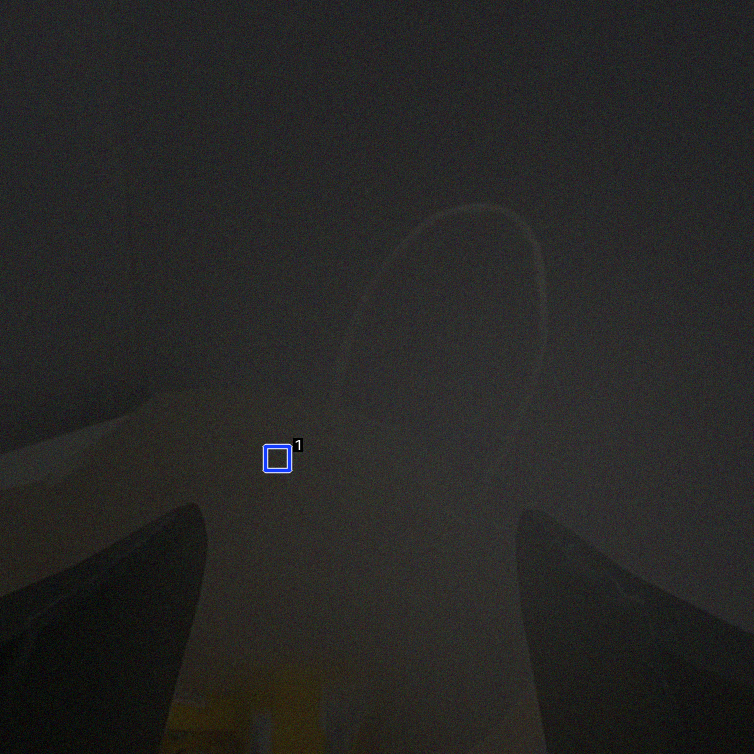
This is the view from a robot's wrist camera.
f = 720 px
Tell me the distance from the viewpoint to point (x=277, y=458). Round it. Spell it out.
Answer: twenty-nine centimetres
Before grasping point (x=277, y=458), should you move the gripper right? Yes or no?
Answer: no
